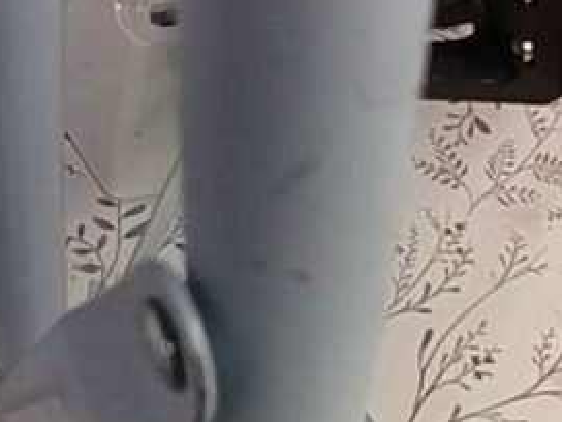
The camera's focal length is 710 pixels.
Compute the depth of the spot at (511, 79) in camera coordinates. Answer in a sentence.

From the lens, the spot at (511, 79) is about 16.9 centimeters away.

Compute the depth of the spot at (451, 87) in camera coordinates. Answer in a sentence.

From the lens, the spot at (451, 87) is about 17.4 centimeters away.

Compute the depth of the spot at (478, 52) in camera coordinates. Answer in a sentence.

From the lens, the spot at (478, 52) is about 17.2 centimeters away.

Compute the depth of the spot at (418, 371) in camera coordinates. Answer in a sentence.

From the lens, the spot at (418, 371) is about 23.3 centimeters away.

Compute the depth of the spot at (426, 300) in camera coordinates. Answer in a sentence.

From the lens, the spot at (426, 300) is about 25.3 centimeters away.

Compute the depth of the spot at (463, 176) in camera coordinates. Answer in a sentence.

From the lens, the spot at (463, 176) is about 30.3 centimeters away.

